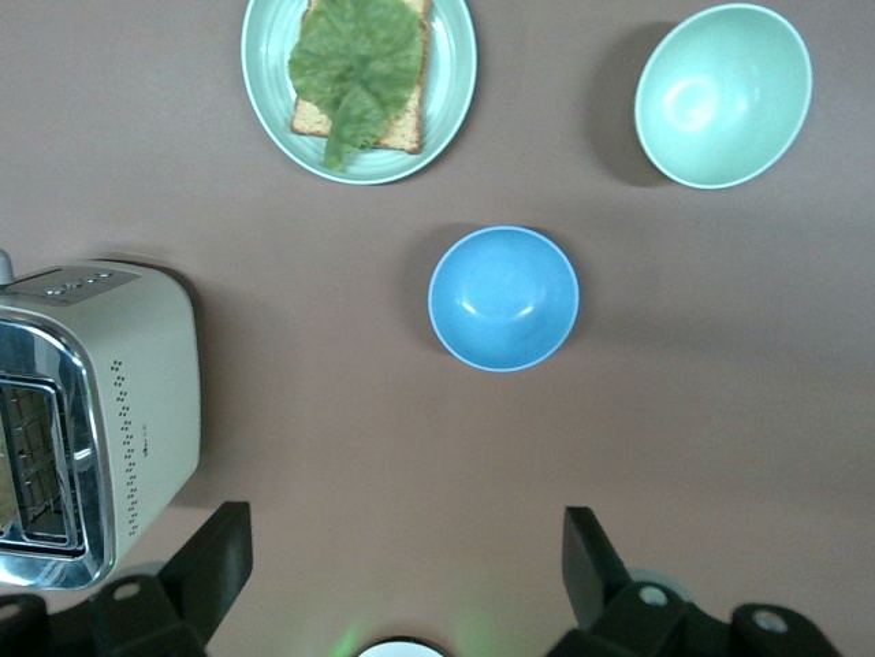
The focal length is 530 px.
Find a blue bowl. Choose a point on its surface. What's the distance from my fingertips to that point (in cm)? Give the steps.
Where the fingertips would meet: at (408, 534), depth ≈ 16.4 cm
Blue bowl: at (502, 290), depth ≈ 52.3 cm
Forward = object depth - fingertip depth = 52.3 - 16.4 = 35.9 cm
Right of the fingertips ≈ 7.0 cm
Down from the fingertips ≈ -10.5 cm
Total distance = sqrt(forward^2 + right^2 + down^2) = sqrt(35.9^2 + 7.0^2 + (-10.5)^2) = 38.1 cm
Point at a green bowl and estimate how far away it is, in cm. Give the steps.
Pixel: (725, 85)
Opposite edges: (665, 37), (782, 154)
Span in the image = sqrt((782 - 665)^2 + (154 - 37)^2) = 165 px
Real span ≈ 13.5 cm
Distance = focal length * real span / span in the image = 530 * 13.5 / 165 = 43.4 cm
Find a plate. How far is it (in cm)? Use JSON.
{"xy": [271, 23], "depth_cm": 44.8}
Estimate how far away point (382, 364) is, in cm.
56.3
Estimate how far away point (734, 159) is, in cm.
45.0
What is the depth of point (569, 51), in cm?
45.8
